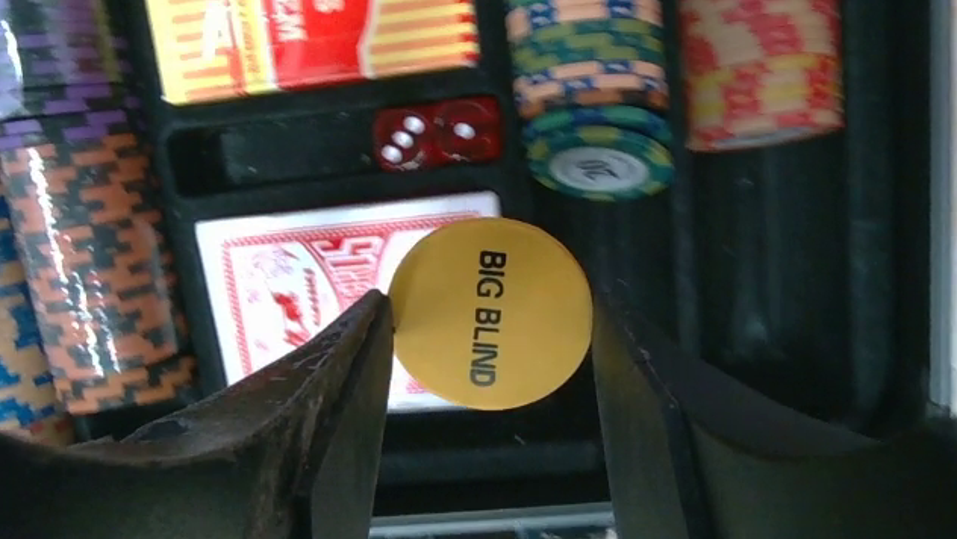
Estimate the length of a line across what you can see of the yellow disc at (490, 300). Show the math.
Real size ≈ 4.4 cm
Edge pixels: (482, 218), (502, 409)
Size in the image = √((502 − 482)² + (409 − 218)²) = 192 px
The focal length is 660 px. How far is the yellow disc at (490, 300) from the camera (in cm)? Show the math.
Depth = focal length × real size / size in the image = 660 × 4.4 / 192 = 15.1 cm
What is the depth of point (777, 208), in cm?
20.0
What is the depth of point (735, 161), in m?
0.20
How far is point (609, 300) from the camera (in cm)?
13.6
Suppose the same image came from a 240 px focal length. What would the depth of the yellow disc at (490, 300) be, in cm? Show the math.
Depth = focal length × real size / size in the image = 240 × 4.4 / 192 = 5.5 cm
